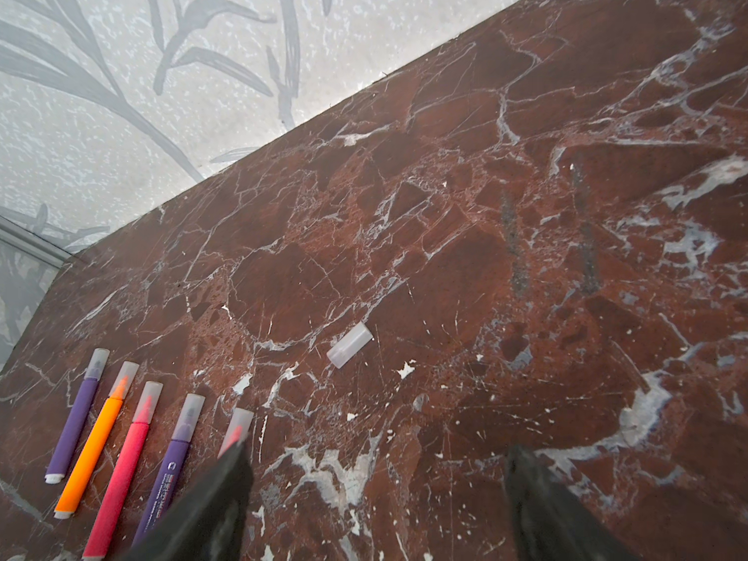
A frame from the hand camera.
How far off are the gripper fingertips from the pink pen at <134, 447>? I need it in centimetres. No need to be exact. 33 centimeters
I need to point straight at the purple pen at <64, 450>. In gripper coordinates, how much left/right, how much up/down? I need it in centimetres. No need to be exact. 33 centimeters left, 23 centimeters down
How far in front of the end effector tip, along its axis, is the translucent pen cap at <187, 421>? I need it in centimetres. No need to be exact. 14 centimeters
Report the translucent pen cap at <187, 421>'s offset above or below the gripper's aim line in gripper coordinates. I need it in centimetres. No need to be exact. 16 centimeters down
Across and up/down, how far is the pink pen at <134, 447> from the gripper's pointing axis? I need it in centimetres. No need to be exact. 22 centimeters left, 19 centimeters down
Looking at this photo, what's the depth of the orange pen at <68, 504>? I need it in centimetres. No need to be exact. 31 centimeters
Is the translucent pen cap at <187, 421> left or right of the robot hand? Left
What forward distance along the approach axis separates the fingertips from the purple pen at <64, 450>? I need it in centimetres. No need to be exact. 17 centimeters
